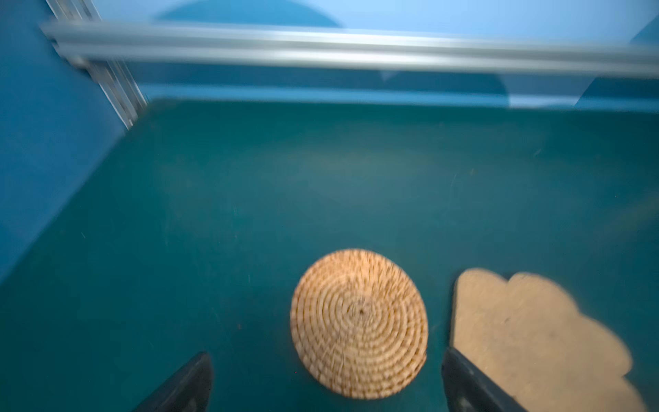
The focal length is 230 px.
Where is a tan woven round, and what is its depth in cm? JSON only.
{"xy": [358, 322], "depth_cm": 16.6}
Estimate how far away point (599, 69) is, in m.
0.322
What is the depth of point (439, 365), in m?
0.157
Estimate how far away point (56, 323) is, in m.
0.161
